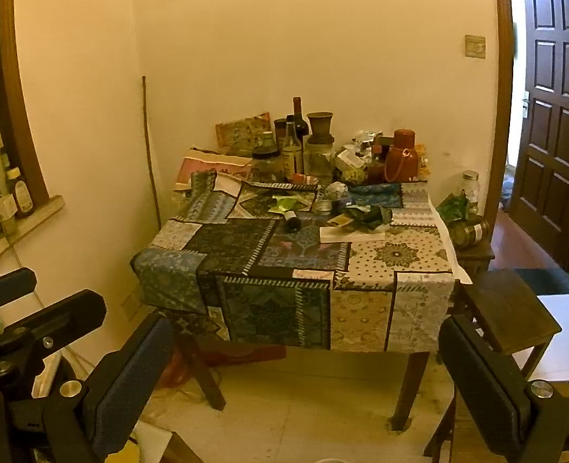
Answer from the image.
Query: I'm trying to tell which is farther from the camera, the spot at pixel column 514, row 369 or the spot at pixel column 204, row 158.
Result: the spot at pixel column 204, row 158
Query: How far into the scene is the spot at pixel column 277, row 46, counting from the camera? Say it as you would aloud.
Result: one thousand one hundred eighteen millimetres
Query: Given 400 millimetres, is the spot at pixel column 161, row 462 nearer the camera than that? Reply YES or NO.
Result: NO
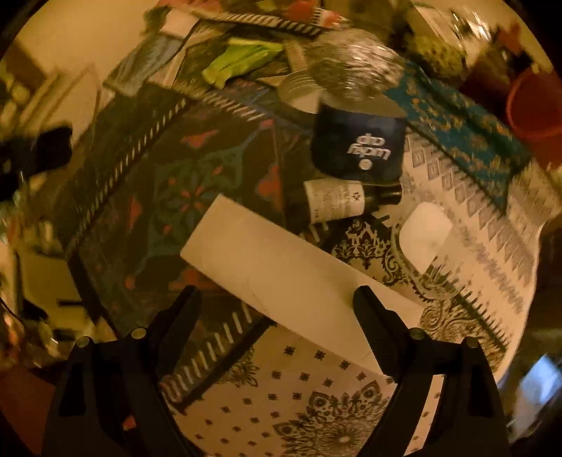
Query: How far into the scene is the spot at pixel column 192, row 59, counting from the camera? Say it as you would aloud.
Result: two hundred thirty-four millimetres
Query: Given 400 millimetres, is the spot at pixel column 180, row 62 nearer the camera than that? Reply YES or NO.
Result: YES
